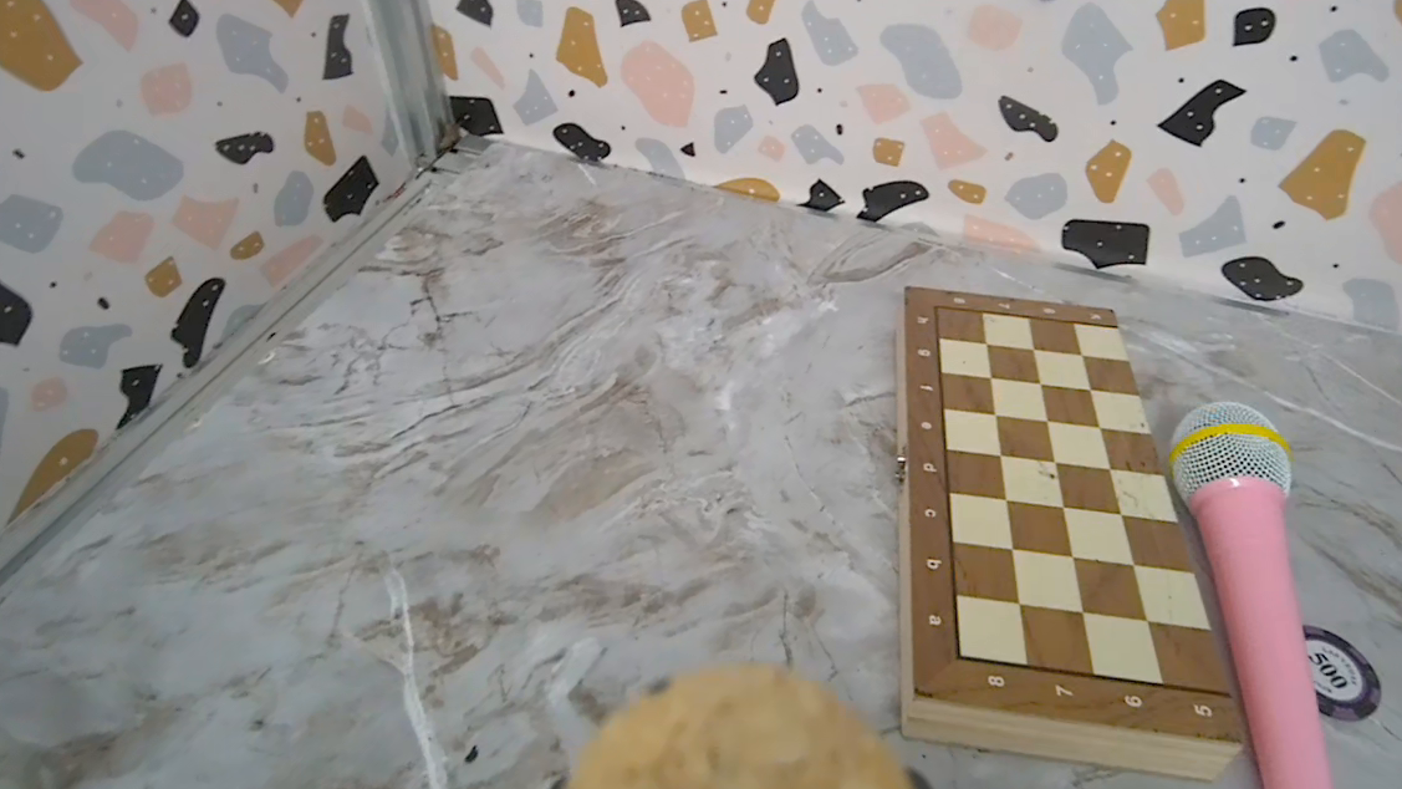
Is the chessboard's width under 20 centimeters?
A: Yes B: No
A
